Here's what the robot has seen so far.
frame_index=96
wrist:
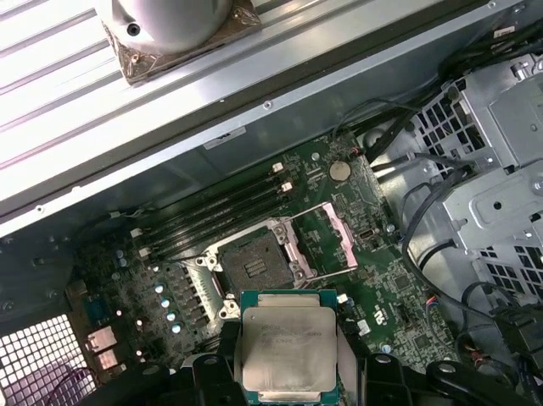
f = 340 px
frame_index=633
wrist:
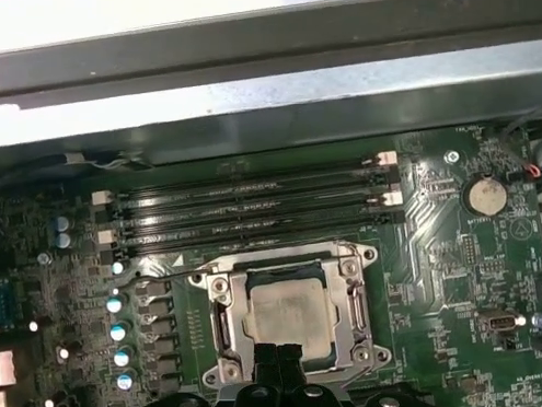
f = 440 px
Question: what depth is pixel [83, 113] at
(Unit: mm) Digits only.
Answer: 86

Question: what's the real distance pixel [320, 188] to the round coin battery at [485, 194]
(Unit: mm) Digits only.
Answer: 88

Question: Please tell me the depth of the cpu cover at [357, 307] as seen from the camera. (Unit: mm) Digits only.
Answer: 232

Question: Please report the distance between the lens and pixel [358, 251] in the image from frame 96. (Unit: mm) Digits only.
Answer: 325

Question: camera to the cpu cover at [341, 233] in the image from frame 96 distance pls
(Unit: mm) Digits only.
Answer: 323

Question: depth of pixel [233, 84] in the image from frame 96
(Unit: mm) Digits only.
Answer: 360

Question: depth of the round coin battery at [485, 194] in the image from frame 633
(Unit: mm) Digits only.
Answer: 235

